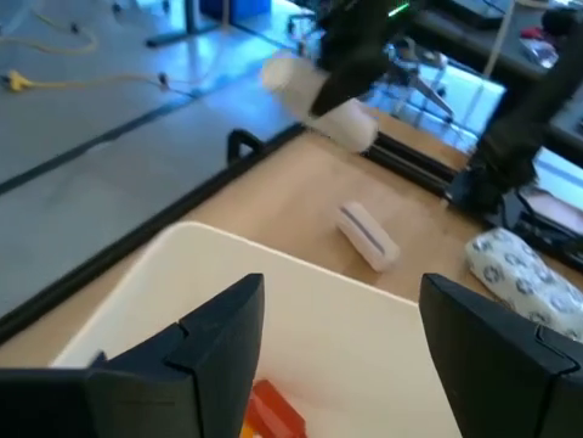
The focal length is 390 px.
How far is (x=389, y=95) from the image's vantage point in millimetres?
2675

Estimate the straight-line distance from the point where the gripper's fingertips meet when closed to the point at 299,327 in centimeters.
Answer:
25.8

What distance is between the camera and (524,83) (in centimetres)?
84.6

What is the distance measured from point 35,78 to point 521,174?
8.375ft

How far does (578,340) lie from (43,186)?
191.4 cm

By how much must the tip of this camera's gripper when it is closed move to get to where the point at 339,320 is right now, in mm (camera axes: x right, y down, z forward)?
(29, 65, 220)

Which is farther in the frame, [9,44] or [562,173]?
[9,44]

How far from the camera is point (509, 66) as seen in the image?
0.852 meters

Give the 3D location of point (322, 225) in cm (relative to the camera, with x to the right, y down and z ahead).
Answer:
(5.0, 1.1, 63.1)

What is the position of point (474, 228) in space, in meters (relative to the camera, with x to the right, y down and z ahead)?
(0.319, 0.016, 0.680)

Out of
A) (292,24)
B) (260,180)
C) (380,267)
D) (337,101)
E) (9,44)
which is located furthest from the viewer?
(292,24)

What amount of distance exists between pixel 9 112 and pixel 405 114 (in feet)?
7.335

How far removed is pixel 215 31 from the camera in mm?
3010

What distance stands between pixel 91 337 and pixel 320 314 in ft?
0.567

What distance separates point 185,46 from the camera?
276.1cm

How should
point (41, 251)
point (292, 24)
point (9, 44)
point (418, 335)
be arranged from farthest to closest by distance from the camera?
point (292, 24) > point (9, 44) > point (41, 251) > point (418, 335)

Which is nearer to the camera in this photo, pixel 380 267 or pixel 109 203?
pixel 380 267

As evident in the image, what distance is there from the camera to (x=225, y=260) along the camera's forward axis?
0.326 meters

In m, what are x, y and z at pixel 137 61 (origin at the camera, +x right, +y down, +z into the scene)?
(-0.985, -1.009, 2.525)

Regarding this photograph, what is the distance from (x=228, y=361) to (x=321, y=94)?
0.388 metres

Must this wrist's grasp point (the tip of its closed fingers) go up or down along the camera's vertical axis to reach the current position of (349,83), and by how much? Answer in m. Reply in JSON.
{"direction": "up", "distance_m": 0.158}

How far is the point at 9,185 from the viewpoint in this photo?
5.530 feet

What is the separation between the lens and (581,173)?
0.828 meters

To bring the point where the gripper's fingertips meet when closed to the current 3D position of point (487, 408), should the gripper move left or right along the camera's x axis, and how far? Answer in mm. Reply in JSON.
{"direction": "right", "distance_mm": 25}

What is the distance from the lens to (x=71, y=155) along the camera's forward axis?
1870mm

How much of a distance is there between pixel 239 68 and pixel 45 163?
4.563 ft

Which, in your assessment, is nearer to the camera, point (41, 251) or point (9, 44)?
point (41, 251)
